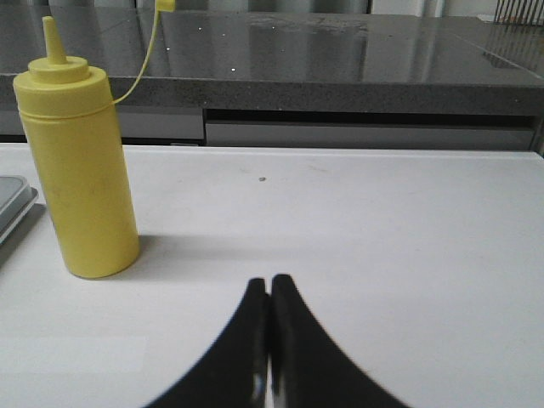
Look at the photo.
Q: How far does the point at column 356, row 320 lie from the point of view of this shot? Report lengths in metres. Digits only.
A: 0.321
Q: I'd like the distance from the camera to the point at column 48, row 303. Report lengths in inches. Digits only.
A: 13.0
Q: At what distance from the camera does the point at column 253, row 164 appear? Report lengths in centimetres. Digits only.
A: 54.2
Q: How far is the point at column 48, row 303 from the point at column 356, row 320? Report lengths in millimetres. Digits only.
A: 240
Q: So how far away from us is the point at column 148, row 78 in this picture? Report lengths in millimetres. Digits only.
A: 537
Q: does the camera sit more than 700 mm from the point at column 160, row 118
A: no
